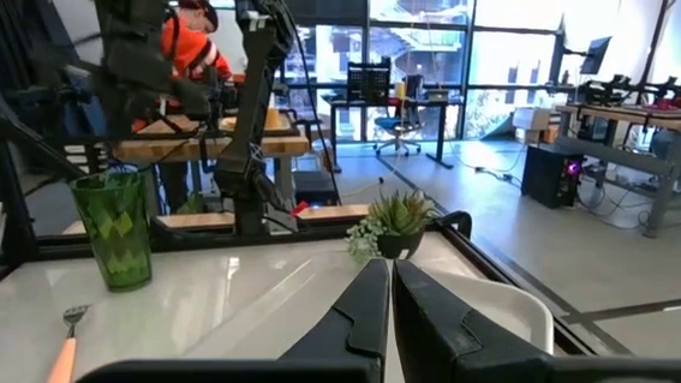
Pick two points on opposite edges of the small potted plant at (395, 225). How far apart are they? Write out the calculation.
True span ≈ 12.2 cm
Edge pixels: (351, 229), (426, 223)
Apparent span = sqrt((426 - 351)^2 + (229 - 223)^2) = 75 px
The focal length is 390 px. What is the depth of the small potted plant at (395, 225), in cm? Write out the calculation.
Depth = focal length * true span / apparent span = 390 * 12.2 / 75 = 63.4 cm
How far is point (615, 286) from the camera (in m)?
2.134
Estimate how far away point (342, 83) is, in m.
4.423
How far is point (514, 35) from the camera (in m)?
4.896
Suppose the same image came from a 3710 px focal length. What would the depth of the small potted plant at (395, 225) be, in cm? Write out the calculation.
Depth = focal length * true span / apparent span = 3710 * 12.2 / 75 = 603.5 cm
